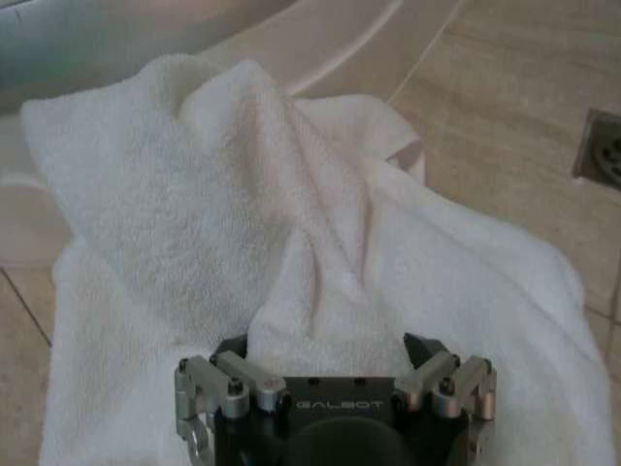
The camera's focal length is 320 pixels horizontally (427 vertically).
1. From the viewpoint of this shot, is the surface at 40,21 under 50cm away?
yes
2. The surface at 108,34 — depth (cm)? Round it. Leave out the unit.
27
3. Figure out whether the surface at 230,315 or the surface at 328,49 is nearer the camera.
surface at 230,315
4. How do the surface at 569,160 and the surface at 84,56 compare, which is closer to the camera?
surface at 84,56
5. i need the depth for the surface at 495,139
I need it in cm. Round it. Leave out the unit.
39
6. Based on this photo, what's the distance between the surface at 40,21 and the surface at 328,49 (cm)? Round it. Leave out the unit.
26
